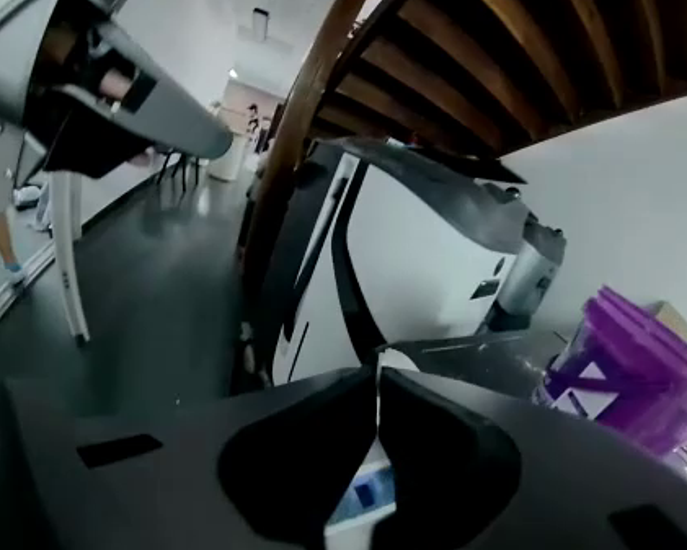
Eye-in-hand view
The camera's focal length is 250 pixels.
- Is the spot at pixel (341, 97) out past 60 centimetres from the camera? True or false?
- True.
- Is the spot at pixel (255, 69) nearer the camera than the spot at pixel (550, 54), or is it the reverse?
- The spot at pixel (550, 54).
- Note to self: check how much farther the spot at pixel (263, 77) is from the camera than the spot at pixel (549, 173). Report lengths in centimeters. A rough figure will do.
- 253 centimetres.
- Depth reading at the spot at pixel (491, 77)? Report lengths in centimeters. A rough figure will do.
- 84 centimetres.
